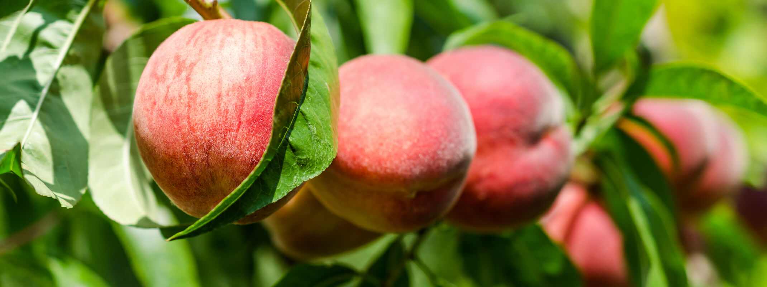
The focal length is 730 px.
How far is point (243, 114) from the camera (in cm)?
23.9
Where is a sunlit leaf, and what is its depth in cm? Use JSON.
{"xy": [117, 130], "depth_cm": 31.2}
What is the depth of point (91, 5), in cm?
31.4
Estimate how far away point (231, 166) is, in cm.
24.4
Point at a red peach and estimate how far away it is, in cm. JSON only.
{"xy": [210, 109], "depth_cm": 24.0}
